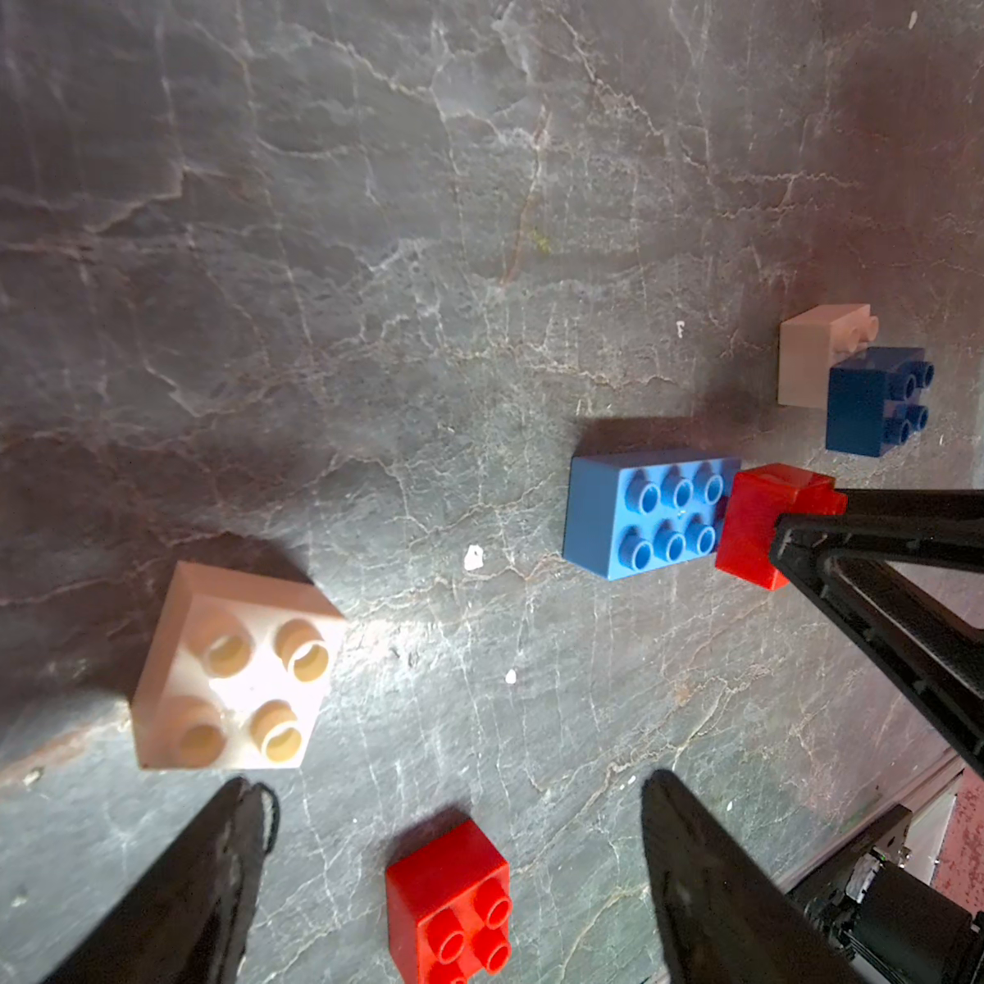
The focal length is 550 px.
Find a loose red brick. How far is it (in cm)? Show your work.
Position in the image: (451, 902)
Endpoints: (387, 906), (511, 899)
Apparent size = √((511 − 387)² + (906 − 899)²) = 124 px
Real size ≈ 3.5 cm
Depth = focal length × real size ÷ apparent size = 550 × 3.5 ÷ 124 = 15.5 cm
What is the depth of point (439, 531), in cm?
14.9
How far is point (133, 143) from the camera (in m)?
0.095
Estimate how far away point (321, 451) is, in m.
0.126
